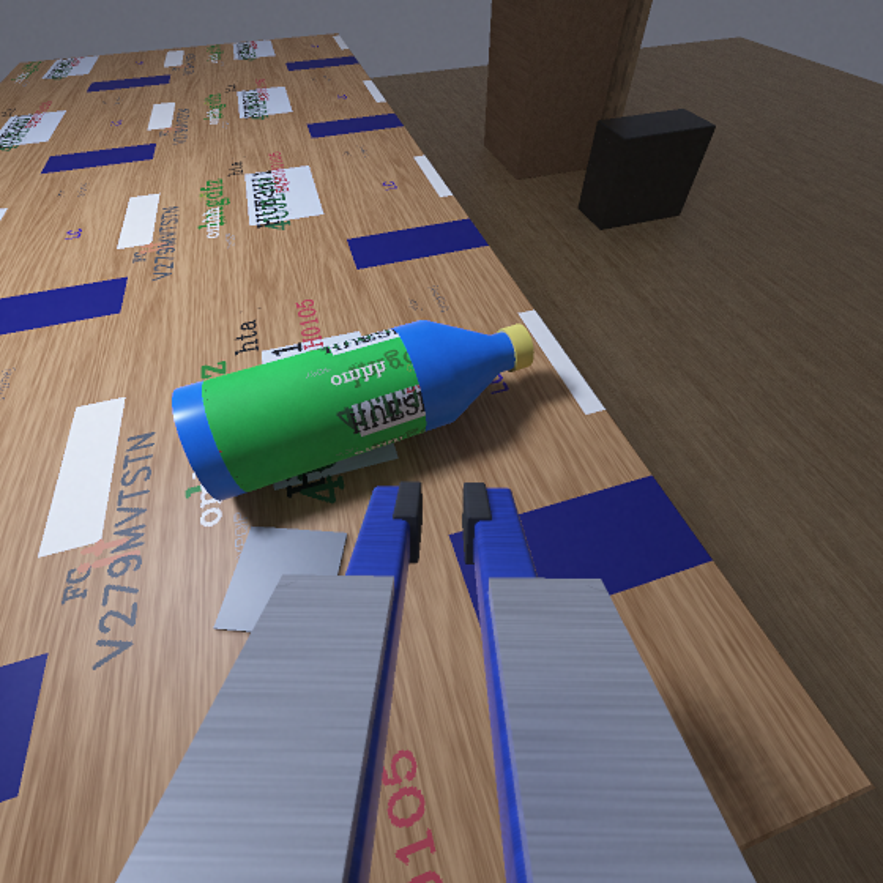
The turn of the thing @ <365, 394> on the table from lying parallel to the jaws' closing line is 24 deg.
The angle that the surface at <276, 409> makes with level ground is 33 deg.
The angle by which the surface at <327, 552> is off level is 0 deg.
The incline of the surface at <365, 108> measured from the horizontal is 0 deg.
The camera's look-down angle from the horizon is 53 deg.
